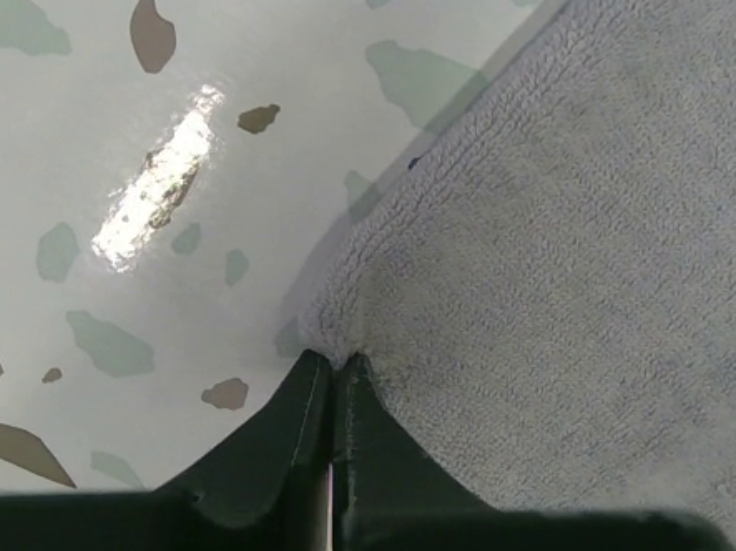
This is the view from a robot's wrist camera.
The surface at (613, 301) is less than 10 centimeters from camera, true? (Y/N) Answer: N
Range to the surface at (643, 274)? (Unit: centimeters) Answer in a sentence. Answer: In this image, the depth of the surface at (643, 274) is roughly 14.9 centimeters.
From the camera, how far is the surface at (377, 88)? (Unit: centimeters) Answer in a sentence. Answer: As far as I can tell, the surface at (377, 88) is 12.9 centimeters from the camera.
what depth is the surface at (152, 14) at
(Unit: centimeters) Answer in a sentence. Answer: Seen from the camera, the surface at (152, 14) lies at a depth of 12.2 centimeters.
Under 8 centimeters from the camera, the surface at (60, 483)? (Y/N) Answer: N
